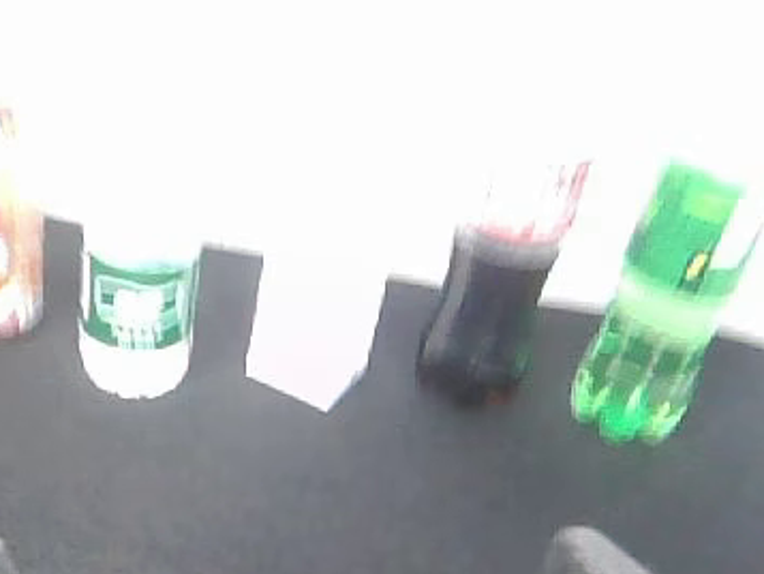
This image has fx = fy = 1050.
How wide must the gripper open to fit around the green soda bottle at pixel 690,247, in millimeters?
52 mm
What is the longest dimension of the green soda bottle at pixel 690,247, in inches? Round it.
6 in
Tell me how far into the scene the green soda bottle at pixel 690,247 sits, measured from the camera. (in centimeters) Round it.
52 cm
